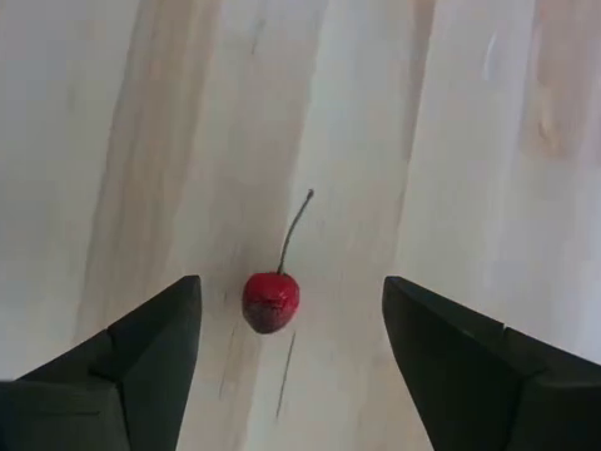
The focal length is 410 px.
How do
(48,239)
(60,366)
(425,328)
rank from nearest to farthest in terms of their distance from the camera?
(60,366) < (425,328) < (48,239)

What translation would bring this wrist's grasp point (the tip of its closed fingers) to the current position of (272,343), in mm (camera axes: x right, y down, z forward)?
(-12, 29, 53)

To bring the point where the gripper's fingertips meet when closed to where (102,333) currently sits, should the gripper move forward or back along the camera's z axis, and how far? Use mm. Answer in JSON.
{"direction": "back", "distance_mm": 38}

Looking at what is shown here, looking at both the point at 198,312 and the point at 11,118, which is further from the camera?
the point at 11,118

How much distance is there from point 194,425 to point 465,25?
20.4cm

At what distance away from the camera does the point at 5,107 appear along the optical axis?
15.7 cm

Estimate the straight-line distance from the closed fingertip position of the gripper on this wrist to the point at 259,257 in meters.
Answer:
0.058

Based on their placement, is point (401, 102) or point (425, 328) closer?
point (425, 328)

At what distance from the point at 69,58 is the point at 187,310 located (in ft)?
0.453

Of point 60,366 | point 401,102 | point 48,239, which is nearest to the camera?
point 60,366

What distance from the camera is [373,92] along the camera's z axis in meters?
0.177

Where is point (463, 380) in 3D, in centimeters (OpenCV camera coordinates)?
(2.9, 2.7, 7.4)

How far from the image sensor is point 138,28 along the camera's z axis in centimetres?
16.7

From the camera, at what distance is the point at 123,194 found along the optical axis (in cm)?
16.0

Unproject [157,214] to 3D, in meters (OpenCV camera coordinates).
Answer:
(-0.059, -0.004, 0.161)

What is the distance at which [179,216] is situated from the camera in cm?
16.2

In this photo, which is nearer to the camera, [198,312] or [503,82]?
[198,312]

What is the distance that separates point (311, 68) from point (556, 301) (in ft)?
0.466

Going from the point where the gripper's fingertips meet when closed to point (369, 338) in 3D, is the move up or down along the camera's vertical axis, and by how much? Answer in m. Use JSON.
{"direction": "down", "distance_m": 0.028}

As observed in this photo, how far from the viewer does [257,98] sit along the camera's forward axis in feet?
0.561

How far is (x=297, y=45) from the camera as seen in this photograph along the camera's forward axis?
175mm

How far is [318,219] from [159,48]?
3.91 inches

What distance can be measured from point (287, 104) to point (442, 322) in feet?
0.395

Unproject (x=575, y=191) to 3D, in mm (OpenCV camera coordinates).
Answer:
(117, -15, 184)

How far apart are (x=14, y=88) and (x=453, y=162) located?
18.8cm

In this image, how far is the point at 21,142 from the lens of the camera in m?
0.157

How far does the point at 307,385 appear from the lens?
163 mm
